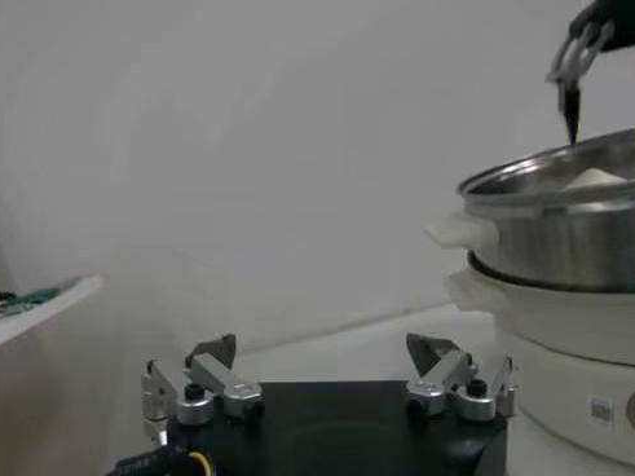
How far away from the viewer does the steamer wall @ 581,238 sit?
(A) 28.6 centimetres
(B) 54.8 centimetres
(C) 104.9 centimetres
A
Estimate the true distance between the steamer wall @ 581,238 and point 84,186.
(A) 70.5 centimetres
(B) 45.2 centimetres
A
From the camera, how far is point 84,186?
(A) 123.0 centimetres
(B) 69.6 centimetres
B
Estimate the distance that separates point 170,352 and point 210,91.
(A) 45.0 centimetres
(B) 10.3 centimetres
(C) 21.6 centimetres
A
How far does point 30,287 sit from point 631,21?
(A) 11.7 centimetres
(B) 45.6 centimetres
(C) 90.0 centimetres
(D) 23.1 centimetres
C
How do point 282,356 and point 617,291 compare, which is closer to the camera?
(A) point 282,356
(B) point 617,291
B
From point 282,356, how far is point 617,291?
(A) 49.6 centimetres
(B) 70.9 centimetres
A
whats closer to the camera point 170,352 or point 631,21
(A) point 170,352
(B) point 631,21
B
